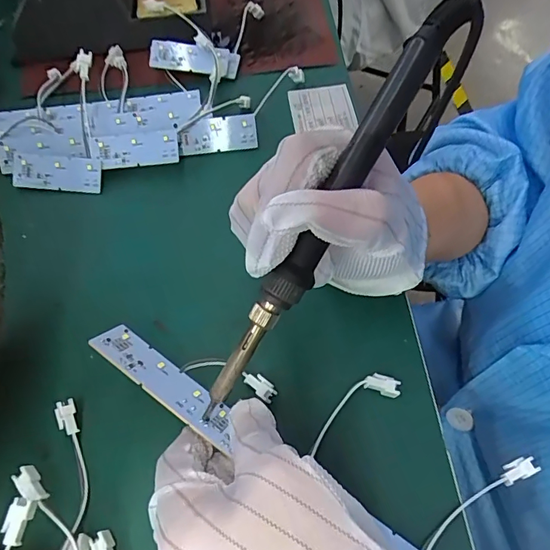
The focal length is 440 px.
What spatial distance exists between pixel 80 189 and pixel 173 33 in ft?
0.595

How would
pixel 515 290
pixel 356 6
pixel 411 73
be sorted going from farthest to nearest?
pixel 356 6, pixel 515 290, pixel 411 73

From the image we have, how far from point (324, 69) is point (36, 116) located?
0.240m

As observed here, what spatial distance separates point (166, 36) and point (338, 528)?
42.2 cm

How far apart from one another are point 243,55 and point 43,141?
7.40 inches

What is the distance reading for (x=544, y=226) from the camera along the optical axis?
0.257 meters

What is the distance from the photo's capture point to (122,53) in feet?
1.379

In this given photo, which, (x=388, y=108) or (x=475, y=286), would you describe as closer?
(x=388, y=108)

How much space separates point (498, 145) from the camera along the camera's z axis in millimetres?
292

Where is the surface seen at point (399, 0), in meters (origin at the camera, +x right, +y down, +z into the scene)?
(0.243, -0.532, 0.915)

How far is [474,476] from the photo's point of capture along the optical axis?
1.027ft

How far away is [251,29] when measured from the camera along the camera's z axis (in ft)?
1.418

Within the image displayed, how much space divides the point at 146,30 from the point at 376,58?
675 mm

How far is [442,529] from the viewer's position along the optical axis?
0.680ft

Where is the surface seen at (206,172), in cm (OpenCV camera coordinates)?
(-5.3, -7.9, 35.5)

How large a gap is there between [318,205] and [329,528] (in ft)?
0.376

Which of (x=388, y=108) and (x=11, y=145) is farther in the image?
(x=11, y=145)

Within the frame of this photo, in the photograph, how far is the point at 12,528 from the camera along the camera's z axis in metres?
0.186

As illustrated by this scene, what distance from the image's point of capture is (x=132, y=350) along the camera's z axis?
0.229 meters

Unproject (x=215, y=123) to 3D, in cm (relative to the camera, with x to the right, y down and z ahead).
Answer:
(-4.5, -11.4, 34.9)

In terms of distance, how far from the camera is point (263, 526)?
14.4cm

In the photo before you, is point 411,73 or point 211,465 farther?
point 211,465

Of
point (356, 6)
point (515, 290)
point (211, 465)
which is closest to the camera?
point (211, 465)
